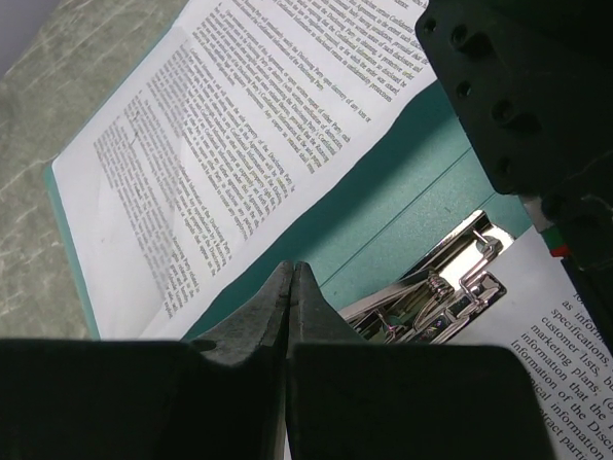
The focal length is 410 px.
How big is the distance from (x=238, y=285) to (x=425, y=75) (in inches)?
5.27

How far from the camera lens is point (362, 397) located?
0.102ft

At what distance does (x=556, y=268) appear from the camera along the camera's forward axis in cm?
14.0

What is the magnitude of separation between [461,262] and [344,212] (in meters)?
0.06

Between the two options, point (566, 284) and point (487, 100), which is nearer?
point (487, 100)

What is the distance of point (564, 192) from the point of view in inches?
2.63

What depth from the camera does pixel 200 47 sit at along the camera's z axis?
26.8 cm

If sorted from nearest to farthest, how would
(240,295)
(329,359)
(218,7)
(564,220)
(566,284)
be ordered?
1. (329,359)
2. (564,220)
3. (566,284)
4. (240,295)
5. (218,7)

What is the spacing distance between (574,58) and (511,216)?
0.10 m

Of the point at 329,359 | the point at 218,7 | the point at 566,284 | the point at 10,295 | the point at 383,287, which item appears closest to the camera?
the point at 329,359

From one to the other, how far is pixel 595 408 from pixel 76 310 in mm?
270

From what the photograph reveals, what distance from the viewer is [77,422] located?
0.100 ft

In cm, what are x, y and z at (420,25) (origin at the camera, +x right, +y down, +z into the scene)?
(2.8, -5.0, 9.7)

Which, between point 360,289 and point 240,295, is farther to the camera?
point 240,295

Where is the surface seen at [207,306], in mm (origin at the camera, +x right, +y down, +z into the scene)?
(-51, 39, 207)

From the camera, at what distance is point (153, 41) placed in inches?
11.66

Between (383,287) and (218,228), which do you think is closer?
(383,287)

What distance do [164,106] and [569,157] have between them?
10.10 inches

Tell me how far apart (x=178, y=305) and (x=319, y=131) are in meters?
0.12

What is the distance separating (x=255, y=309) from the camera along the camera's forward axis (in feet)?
0.32

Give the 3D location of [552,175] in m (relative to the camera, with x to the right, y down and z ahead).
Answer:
(0.043, -0.009, 0.069)

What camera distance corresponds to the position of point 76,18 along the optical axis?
367mm

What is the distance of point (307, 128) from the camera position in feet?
0.68
